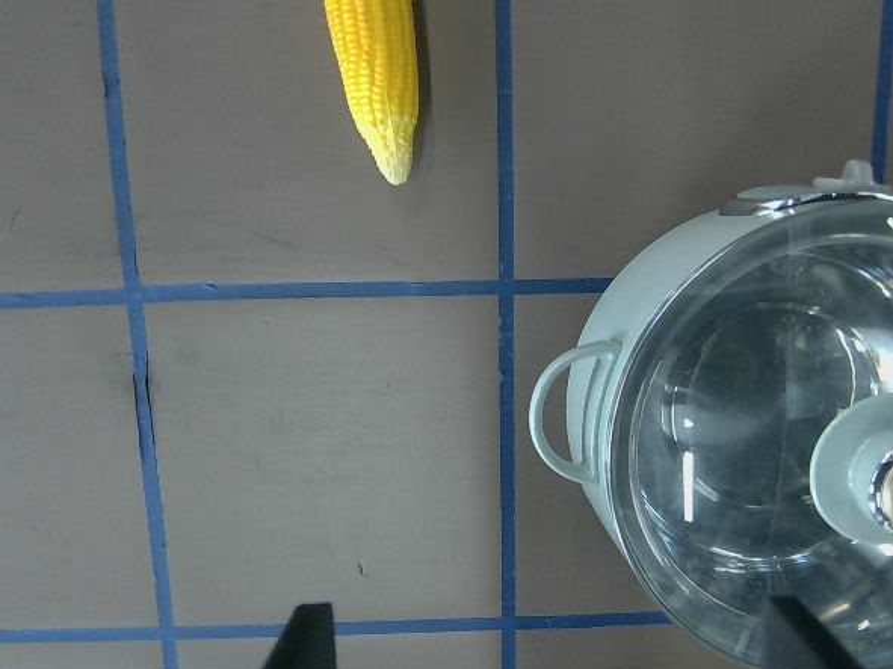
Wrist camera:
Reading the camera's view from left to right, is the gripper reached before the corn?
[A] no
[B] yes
[A]
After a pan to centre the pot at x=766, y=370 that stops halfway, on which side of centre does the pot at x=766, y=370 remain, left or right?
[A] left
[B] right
[B]
